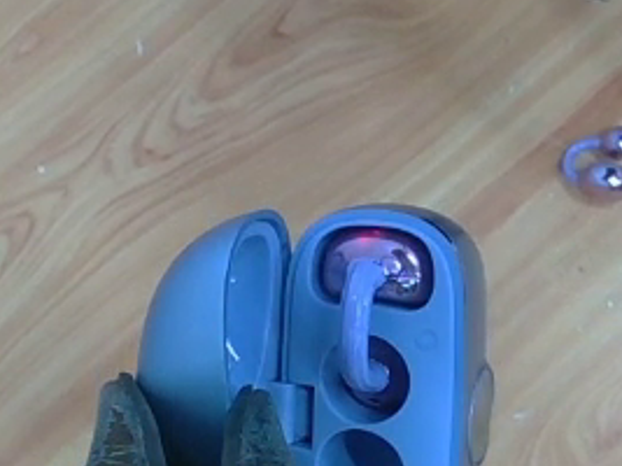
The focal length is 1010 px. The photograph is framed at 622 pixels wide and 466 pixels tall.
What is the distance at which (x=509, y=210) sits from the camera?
395 millimetres

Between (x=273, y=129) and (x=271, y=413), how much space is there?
0.943 ft

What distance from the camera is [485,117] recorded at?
40.3 centimetres

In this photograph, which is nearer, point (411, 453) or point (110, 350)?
point (411, 453)

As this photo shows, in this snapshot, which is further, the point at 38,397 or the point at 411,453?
the point at 38,397

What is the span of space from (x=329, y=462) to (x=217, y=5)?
0.314 meters

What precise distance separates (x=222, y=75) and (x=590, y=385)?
18.6cm

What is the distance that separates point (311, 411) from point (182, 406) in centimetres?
1.8

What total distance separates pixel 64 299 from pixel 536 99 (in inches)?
7.94

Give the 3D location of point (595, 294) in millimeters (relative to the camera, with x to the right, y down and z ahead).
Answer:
(105, 23, 387)

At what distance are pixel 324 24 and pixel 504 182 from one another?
0.315ft

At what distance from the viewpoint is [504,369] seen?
1.256 ft

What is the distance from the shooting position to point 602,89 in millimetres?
403

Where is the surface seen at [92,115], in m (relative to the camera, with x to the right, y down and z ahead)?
(-0.091, -0.048, 0.413)

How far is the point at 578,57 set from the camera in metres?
0.406

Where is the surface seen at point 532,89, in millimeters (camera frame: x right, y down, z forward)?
(84, -55, 404)

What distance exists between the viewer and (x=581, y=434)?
0.377 m

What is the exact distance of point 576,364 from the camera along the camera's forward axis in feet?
1.253

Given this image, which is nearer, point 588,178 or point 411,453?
point 411,453

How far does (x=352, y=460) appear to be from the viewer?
0.134m

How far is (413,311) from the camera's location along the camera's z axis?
13.4 cm
